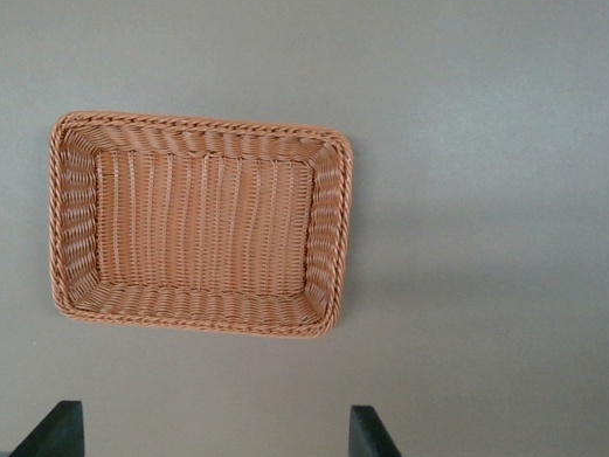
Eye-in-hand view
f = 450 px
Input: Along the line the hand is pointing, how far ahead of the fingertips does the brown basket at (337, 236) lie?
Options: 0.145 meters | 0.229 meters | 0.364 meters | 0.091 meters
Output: 0.364 meters
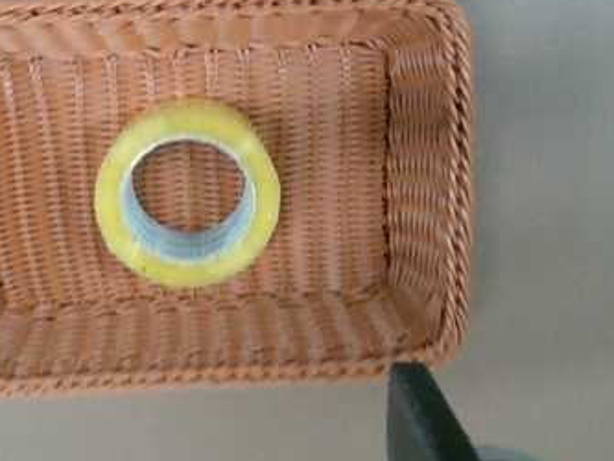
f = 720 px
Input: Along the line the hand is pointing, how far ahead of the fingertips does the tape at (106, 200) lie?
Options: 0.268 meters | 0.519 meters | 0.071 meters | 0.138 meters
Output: 0.268 meters
